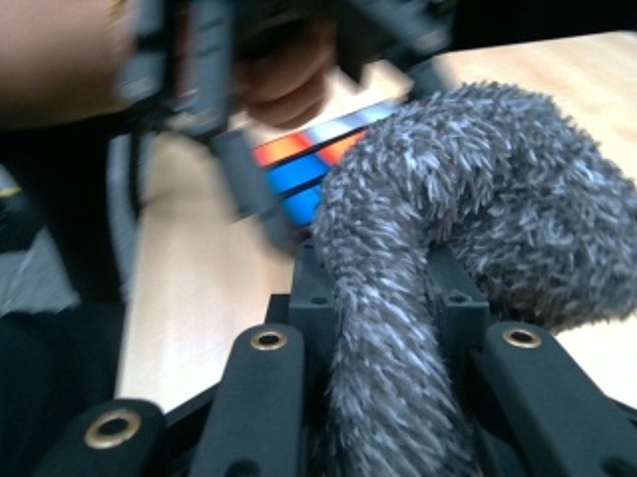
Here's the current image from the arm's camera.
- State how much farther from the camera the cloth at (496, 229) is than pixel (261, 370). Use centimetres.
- 2.2 cm
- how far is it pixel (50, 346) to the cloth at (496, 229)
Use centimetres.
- 31.1 cm
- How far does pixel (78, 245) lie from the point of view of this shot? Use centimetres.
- 44.7 cm
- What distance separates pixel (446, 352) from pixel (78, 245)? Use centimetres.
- 46.0 cm
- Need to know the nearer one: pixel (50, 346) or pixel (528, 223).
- Pixel (528, 223)
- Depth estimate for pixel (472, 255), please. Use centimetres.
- 8.6 cm
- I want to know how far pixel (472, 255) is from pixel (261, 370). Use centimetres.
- 4.9 cm
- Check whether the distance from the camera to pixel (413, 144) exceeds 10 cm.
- No
